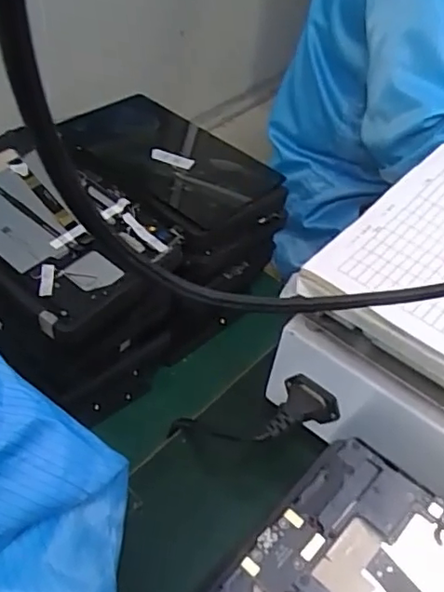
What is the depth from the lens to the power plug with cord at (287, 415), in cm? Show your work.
Edge pixels: (169, 435), (326, 390)
Actual size parallel to the image plane ≈ 11.5 cm
Apparent size = sqrt((326 - 169)^2 + (435 - 390)^2) = 163 px
Focal length ≈ 580 px
Distance = focal length * actual size / apparent size = 580 * 11.5 / 163 = 40.9 cm
